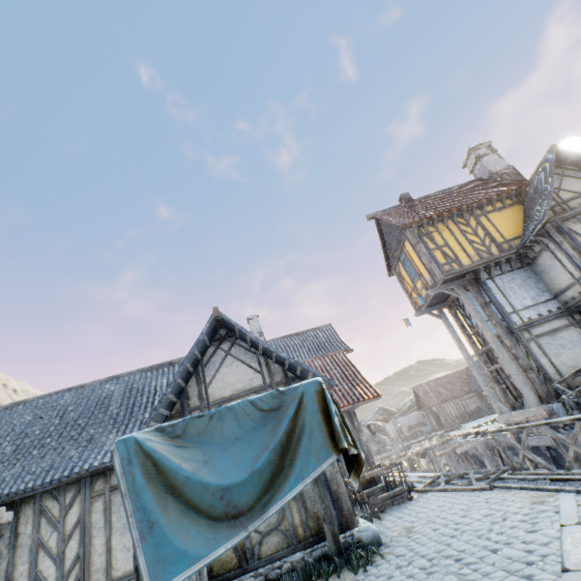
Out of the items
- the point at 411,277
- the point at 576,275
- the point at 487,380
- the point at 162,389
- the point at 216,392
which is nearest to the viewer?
the point at 216,392

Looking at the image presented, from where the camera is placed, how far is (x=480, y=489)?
25.7 feet

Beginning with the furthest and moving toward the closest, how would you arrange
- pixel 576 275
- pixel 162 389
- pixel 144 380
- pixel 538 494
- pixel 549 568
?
pixel 576 275, pixel 144 380, pixel 162 389, pixel 538 494, pixel 549 568

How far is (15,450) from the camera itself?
8356 millimetres

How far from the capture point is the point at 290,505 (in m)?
7.13

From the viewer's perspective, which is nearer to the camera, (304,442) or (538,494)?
(304,442)

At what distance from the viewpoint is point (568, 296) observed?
12.6m

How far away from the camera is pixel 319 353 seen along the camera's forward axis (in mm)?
20095

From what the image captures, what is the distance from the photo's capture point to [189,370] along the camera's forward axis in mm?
8503

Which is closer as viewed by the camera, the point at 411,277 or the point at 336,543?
the point at 336,543

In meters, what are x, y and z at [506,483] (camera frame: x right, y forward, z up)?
(5.38, 7.64, -4.83)

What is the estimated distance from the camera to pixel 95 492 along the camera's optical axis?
7425 millimetres

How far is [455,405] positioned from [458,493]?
3464cm

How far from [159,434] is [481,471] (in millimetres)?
9114

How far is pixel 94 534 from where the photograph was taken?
7.06 m

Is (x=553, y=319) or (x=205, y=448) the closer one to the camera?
(x=205, y=448)

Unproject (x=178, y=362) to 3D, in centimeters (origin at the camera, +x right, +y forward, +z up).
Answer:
(-401, 1113, -257)

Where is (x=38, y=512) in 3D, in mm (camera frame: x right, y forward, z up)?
(-5804, 7176, -5124)

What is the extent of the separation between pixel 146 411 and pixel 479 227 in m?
15.8

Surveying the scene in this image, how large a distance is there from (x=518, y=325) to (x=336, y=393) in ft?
26.8

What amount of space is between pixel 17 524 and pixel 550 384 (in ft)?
55.7

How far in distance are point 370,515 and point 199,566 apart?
7030 mm

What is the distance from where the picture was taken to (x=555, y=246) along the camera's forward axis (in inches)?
484
